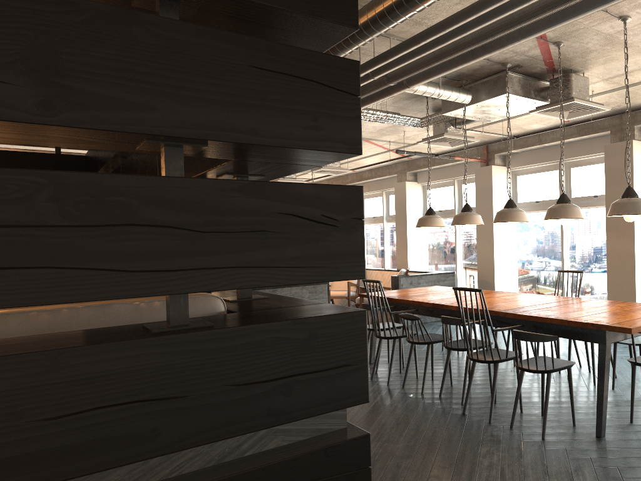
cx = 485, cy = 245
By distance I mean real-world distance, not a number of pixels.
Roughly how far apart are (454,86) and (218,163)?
3.85 meters

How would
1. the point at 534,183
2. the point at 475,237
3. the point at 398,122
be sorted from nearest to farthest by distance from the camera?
1. the point at 398,122
2. the point at 534,183
3. the point at 475,237

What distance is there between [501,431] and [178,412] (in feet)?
9.25

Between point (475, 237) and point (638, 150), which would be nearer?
point (638, 150)

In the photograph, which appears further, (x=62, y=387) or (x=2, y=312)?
(x=2, y=312)

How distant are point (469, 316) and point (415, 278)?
4086 millimetres

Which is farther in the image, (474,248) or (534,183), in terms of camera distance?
(474,248)

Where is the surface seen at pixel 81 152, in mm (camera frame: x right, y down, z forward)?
(-5480, -1261, 7048)

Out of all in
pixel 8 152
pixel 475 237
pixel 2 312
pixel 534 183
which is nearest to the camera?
pixel 2 312

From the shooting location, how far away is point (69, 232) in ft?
3.75

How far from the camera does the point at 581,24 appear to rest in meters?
4.18

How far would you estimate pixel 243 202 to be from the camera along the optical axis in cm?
138

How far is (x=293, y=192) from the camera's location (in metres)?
1.47

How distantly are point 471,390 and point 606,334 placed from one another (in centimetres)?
169

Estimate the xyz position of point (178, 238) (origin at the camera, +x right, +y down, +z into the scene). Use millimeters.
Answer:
(-756, -17, 1282)

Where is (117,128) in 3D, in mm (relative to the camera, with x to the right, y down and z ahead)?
(-850, -270, 1200)

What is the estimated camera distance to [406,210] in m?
11.2

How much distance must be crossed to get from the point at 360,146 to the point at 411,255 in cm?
974

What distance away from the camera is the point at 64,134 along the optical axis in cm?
121

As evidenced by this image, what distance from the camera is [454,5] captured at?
377 cm

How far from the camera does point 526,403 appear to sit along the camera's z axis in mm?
4430

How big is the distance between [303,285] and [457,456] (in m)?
4.79

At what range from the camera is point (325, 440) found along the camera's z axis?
5.18ft
